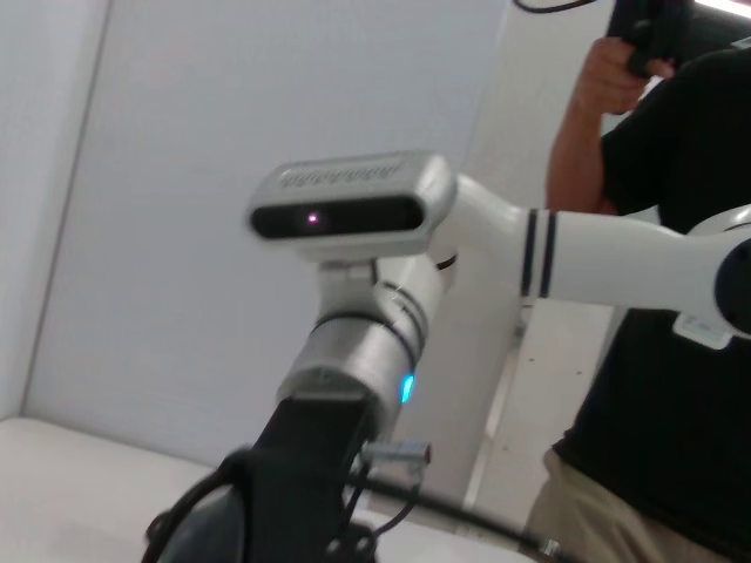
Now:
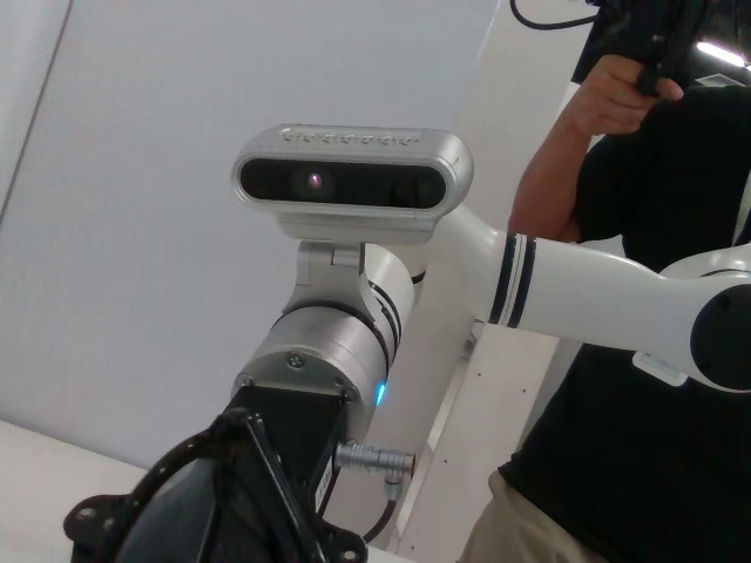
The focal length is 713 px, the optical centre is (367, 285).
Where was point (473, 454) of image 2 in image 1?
[533, 439]
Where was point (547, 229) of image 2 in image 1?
[578, 202]
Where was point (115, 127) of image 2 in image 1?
[152, 154]
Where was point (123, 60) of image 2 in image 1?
[153, 90]
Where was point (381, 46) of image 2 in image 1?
[393, 48]
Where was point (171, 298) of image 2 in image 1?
[219, 309]
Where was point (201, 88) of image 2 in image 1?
[227, 108]
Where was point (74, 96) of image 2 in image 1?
[112, 129]
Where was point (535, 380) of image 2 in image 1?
[588, 360]
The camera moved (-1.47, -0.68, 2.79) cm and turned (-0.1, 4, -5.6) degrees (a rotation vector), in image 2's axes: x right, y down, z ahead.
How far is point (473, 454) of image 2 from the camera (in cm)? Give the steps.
In image 1: (533, 439)
Lens distortion: small
Without the rotation = (533, 439) rotated by (0.1, -4, 5.6) degrees = (466, 449)
Disparity in x = 466 - 473 = -7 px, too small to triangulate
Depth ≈ 171.7 cm
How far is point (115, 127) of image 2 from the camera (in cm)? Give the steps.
In image 1: (152, 154)
Lens distortion: small
Without the rotation = (152, 154) rotated by (0.1, -4, 5.6) degrees = (111, 126)
Disparity in x = 111 - 115 = -4 px, too small to triangulate
Depth ≈ 70.8 cm
